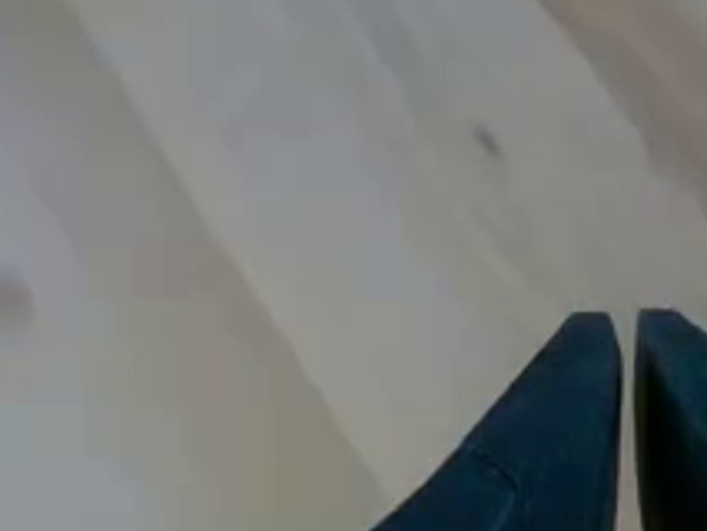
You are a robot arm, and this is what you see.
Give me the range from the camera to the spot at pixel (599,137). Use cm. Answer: Approximately 23.6 cm.
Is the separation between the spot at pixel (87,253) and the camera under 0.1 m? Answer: No
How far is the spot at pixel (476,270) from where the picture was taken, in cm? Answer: Depth: 24.0 cm.
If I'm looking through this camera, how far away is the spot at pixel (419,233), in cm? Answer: 24.5 cm from the camera.
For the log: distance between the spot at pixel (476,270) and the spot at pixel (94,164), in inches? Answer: 3.9 in
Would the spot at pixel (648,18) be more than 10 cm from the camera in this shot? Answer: Yes
